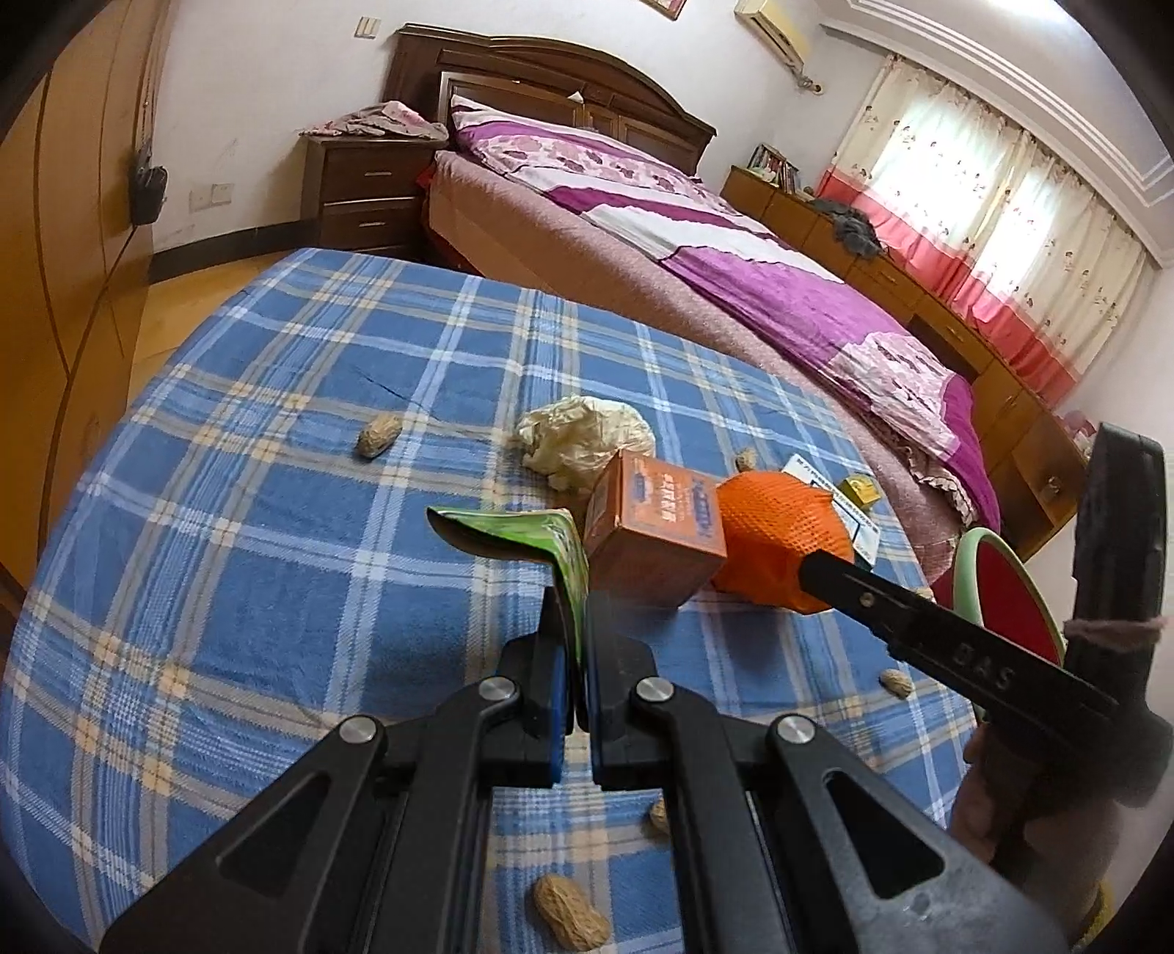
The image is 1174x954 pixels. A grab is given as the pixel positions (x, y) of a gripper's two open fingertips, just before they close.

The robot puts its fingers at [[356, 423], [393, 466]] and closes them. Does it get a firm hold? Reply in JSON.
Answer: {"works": true}

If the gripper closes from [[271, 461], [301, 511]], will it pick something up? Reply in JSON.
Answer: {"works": false, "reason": "misses"}

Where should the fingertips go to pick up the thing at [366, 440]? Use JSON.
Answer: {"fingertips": [[361, 420], [400, 462]]}

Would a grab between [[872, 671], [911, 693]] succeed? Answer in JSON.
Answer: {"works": false, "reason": "slips"}

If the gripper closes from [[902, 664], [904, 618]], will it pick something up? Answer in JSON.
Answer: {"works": false, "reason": "misses"}

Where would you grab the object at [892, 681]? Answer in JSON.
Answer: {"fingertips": [[892, 705], [895, 663]]}

